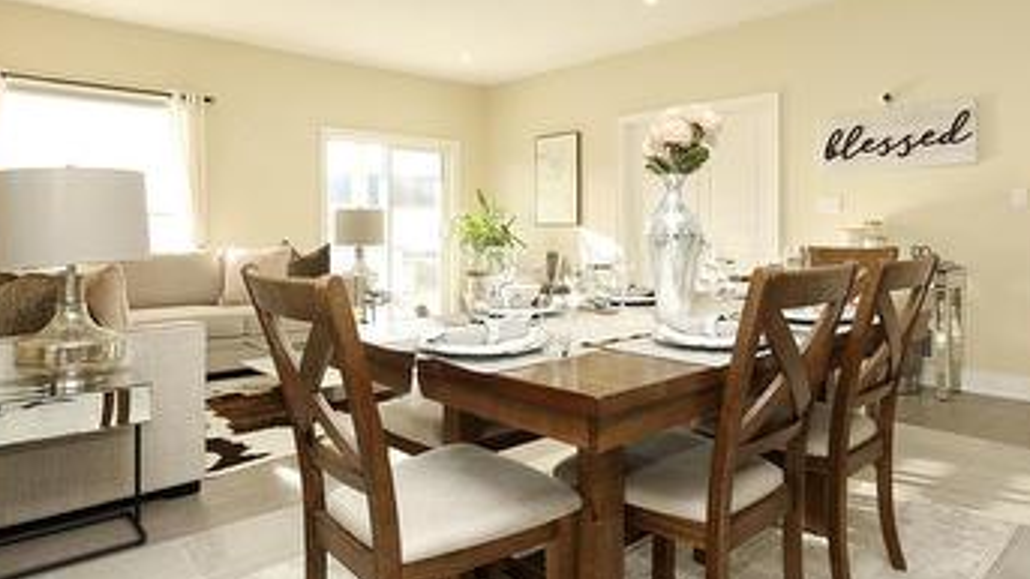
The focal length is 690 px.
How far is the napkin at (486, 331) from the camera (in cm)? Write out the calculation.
Endpoints: (431, 339), (529, 330)
Physical size ≈ 24.4 cm
Apparent size = √((529 − 431)² + (339 − 330)²) = 98 px
Depth = focal length × physical size ÷ apparent size = 690 × 24.4 ÷ 98 = 171.8 cm
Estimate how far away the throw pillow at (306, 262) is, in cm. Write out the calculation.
Endpoints: (287, 261), (331, 261)
Physical size ≈ 30.8 cm
Apparent size = 331 − 287 = 44 px
Depth = focal length × physical size ÷ apparent size = 690 × 30.8 ÷ 44 = 483.0 cm
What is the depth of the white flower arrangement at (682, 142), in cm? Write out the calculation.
Endpoints: (644, 142), (716, 142)
Physical size ≈ 21.2 cm
Apparent size = 716 − 644 = 72 px
Depth = focal length × physical size ÷ apparent size = 690 × 21.2 ÷ 72 = 203.2 cm
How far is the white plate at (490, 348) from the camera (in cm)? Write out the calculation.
Endpoints: (421, 348), (546, 341)
Physical size ≈ 28.7 cm
Apparent size = √((546 − 421)² + (348 − 341)²) = 125 px
Depth = focal length × physical size ÷ apparent size = 690 × 28.7 ÷ 125 = 158.4 cm
